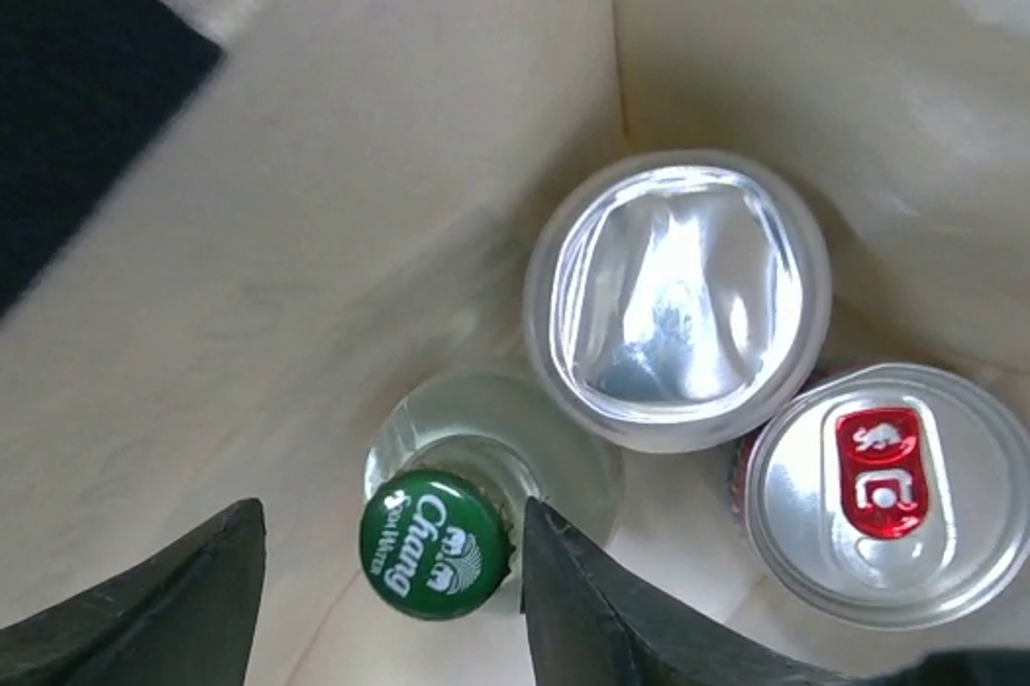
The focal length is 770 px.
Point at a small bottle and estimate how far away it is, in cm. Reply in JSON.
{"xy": [477, 443], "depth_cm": 15.6}
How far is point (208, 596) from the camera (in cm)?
11.0
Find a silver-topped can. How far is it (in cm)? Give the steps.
Location: (679, 283)
Edges: (524, 301), (830, 301)
Span in the image = 830 - 524 = 306 px
Actual span ≈ 5.4 cm
Distance from the camera = focal length · actual span / span in the image = 770 · 5.4 / 306 = 13.6 cm
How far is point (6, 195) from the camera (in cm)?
6.3
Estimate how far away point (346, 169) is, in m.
0.10
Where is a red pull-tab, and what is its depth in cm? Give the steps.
Location: (879, 440)
Edges: (877, 408), (888, 537)
Span in the image = √((888 - 877)² + (537 - 408)²) = 129 px
Actual span ≈ 2.5 cm
Distance from the camera = focal length · actual span / span in the image = 770 · 2.5 / 129 = 14.9 cm
